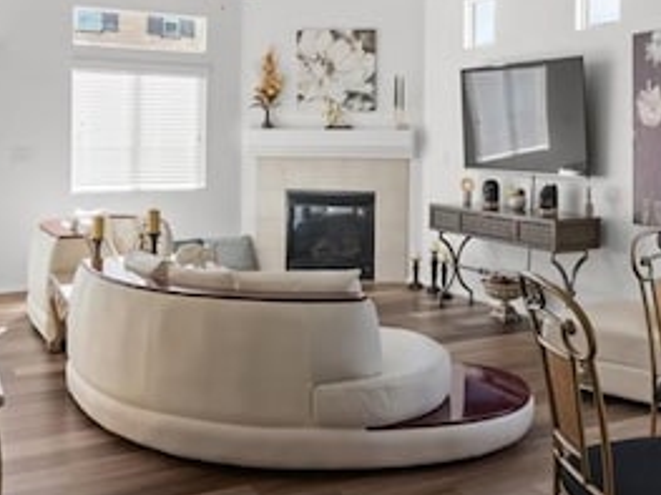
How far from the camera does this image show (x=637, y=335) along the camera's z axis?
411 centimetres

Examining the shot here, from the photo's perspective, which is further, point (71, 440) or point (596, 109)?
point (596, 109)

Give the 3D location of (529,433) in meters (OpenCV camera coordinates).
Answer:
(0.95, 0.87, 3.83)

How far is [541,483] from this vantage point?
3.29m

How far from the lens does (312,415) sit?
11.2 feet

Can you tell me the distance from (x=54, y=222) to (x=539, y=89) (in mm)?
3713

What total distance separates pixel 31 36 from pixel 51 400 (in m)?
4.00

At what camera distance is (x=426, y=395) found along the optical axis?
363 cm

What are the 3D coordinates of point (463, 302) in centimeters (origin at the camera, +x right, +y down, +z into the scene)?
(117, 47, 694)

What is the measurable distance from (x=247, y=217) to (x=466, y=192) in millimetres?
2403

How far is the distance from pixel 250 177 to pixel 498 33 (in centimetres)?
291

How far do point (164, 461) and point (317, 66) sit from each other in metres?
4.99

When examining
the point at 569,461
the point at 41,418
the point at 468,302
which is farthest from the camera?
the point at 468,302

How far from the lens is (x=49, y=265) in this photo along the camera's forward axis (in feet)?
18.4

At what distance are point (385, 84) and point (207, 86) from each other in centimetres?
174

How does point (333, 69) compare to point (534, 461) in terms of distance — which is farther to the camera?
point (333, 69)

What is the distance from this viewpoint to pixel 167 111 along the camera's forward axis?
25.7 feet

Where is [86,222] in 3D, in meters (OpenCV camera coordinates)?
(-1.71, -0.20, 5.96)

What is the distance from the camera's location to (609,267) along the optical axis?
18.3 feet

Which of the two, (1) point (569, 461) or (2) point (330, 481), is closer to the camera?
(1) point (569, 461)

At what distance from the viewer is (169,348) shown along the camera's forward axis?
3.56 meters

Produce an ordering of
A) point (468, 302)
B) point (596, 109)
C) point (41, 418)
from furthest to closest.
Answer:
point (468, 302), point (596, 109), point (41, 418)

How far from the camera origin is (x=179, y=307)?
3.49 metres
